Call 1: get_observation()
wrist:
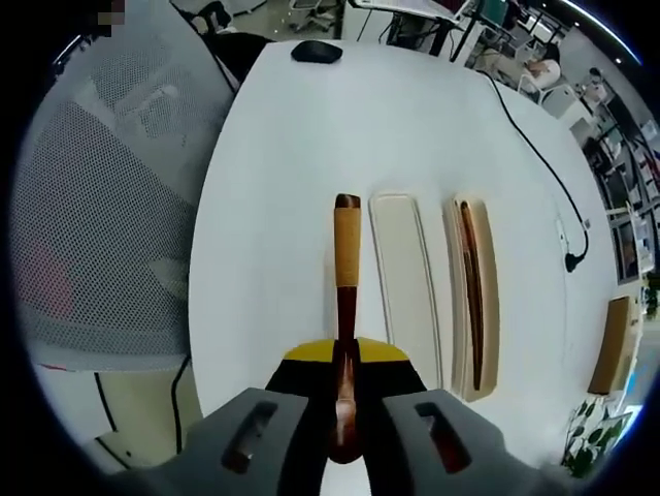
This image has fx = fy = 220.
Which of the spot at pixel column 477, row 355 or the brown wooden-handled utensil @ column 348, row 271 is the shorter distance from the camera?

the brown wooden-handled utensil @ column 348, row 271

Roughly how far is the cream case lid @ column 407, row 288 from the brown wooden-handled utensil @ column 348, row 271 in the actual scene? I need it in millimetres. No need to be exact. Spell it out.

one hundred ten millimetres

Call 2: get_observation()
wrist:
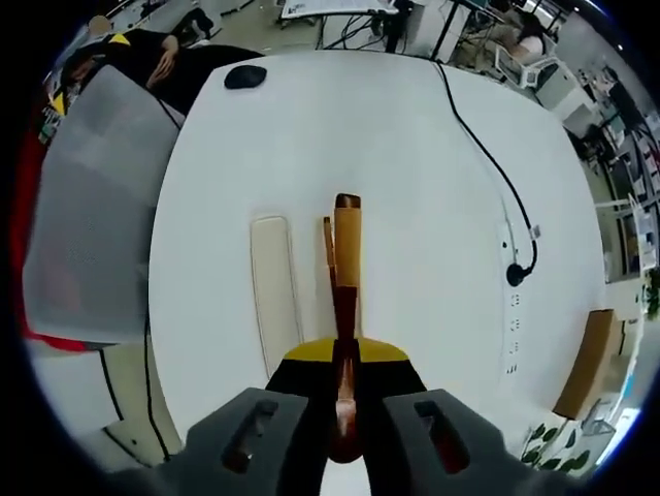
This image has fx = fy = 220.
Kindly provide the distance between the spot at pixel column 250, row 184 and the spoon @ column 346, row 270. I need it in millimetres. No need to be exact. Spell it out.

two hundred thirty-four millimetres

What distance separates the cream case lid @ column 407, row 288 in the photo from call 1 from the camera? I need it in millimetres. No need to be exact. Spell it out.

two hundred eleven millimetres

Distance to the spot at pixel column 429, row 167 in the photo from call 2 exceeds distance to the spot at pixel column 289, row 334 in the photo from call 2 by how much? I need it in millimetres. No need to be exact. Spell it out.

sixty-one millimetres

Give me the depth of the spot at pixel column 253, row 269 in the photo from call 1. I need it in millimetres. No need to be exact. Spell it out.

two hundred four millimetres

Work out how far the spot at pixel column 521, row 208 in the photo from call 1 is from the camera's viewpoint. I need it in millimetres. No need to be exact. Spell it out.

two hundred fifty-eight millimetres

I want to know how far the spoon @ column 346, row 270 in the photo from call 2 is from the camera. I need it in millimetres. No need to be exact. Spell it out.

one hundred twenty-seven millimetres

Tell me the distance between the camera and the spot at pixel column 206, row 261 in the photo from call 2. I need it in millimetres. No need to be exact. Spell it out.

two hundred sixty-three millimetres

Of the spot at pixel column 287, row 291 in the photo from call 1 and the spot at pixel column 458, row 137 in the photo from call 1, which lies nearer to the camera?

the spot at pixel column 287, row 291 in the photo from call 1

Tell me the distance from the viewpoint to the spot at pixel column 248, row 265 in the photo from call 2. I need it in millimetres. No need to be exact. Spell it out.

two hundred sixty-five millimetres

